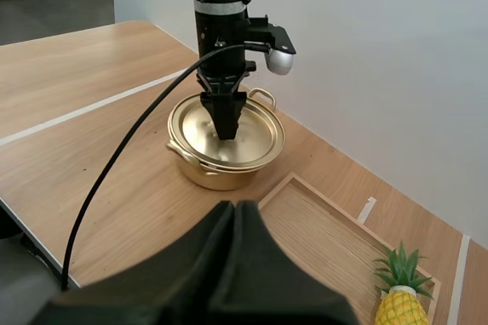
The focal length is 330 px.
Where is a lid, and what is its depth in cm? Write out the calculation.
Location: (258, 144)
Endpoints: (169, 129), (284, 137)
Span in pixels = √((284 − 169)² + (137 − 129)²) = 115 px
Physical span ≈ 16.7 cm
Depth = focal length × physical span ÷ span in pixels = 330 × 16.7 ÷ 115 = 47.9 cm
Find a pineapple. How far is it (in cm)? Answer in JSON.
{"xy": [400, 308], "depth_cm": 35.8}
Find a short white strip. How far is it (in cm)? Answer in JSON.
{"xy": [462, 256], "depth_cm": 52.7}
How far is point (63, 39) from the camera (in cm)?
65.2
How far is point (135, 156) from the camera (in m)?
0.491
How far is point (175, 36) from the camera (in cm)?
77.4
